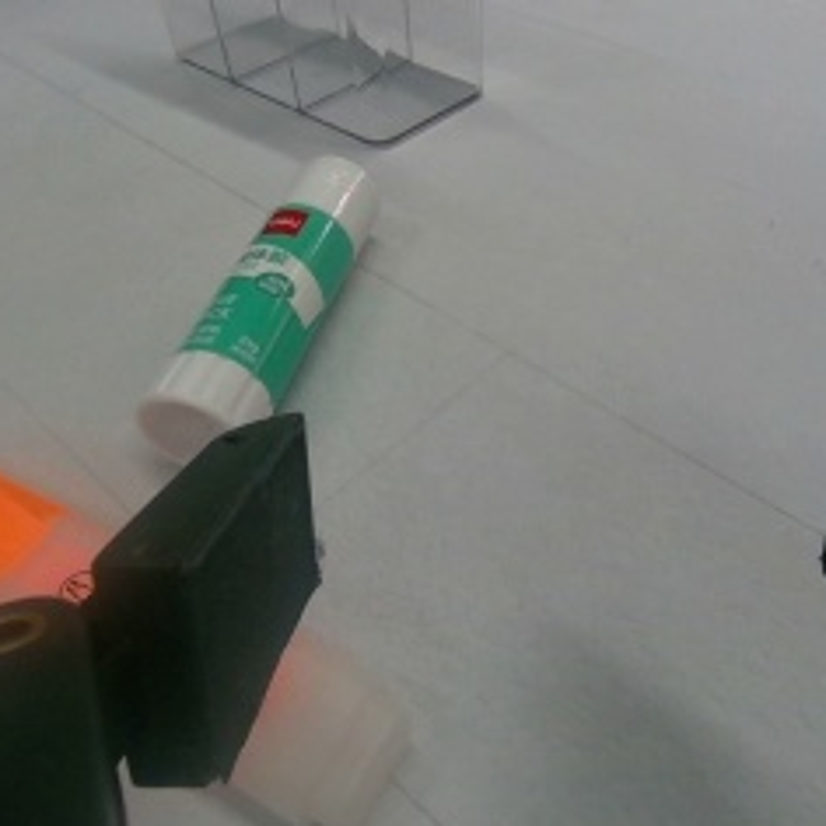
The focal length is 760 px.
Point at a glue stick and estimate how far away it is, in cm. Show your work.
Position in the image: (222, 383)
Opposite edges: (225, 285), (306, 341)
Size in the image = sqrt((306 - 225)^2 + (341 - 285)^2) = 98 px
Real size ≈ 2.2 cm
Distance = focal length * real size / size in the image = 760 * 2.2 / 98 = 17.1 cm
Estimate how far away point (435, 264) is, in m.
0.223
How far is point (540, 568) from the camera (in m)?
0.156
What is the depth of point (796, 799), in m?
0.127
